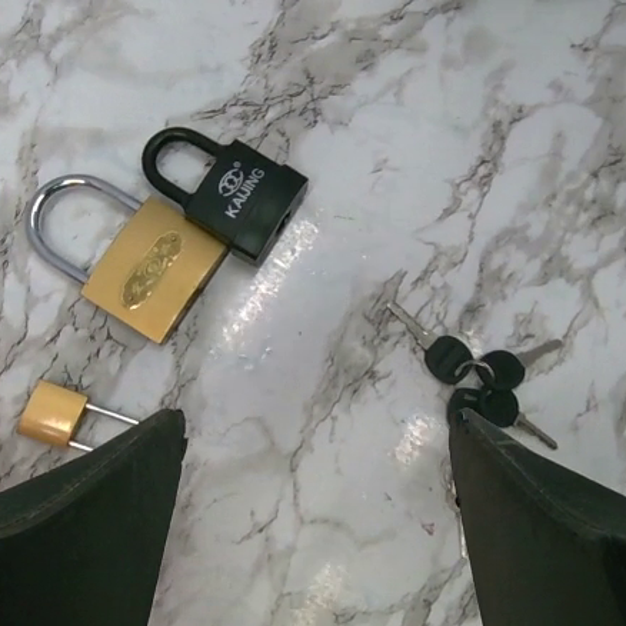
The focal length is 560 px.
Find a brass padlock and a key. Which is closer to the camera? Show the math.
Brass padlock: pixel (159, 263), depth ~ 30.0 cm
Key: pixel (448, 356), depth ~ 33.6 cm
Compare the depths: 30.0 < 33.6
Closer to the camera: brass padlock
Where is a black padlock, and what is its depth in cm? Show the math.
Pixel: (247, 196)
Endpoints: (152, 139), (284, 224)
Span in pixels = sqrt((284 - 152)**2 + (224 - 139)**2) = 157 px
Physical span ~ 9.0 cm
Distance = focal length * physical span / span in pixels = 560 * 9.0 / 157 = 32.1 cm
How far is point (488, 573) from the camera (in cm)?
11.3
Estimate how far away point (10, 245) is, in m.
0.303
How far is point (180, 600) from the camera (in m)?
0.300
